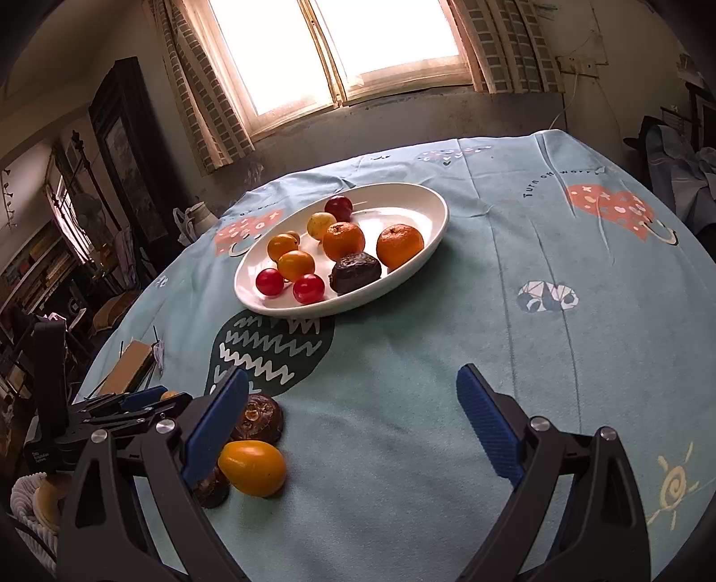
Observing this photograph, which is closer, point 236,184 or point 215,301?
point 215,301

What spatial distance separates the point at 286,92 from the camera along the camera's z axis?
1.001 metres

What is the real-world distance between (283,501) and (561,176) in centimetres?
47.7

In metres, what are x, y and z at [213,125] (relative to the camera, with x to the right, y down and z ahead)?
(-0.655, -0.774, 0.977)

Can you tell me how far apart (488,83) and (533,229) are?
0.736 meters

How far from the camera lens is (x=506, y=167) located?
35.0 cm

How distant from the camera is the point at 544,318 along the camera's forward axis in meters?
0.159

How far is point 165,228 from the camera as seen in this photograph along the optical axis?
4.449 feet

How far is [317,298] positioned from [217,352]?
0.124 m

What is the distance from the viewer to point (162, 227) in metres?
1.374

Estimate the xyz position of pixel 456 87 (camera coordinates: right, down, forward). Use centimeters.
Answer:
(38.5, -77.7, 77.8)

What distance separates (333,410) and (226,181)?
4.934ft

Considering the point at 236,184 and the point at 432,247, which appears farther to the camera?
the point at 236,184

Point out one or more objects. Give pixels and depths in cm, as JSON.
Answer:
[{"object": "dish", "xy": [430, 202], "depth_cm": 30.1}, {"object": "orange fruit", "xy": [253, 468], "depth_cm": 12.5}, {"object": "dark fruit", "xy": [260, 419], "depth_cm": 16.6}]

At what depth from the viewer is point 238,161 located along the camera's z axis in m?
1.218

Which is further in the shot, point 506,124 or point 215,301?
point 506,124

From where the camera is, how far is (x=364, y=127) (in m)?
0.993

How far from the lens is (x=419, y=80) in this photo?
79.3 cm
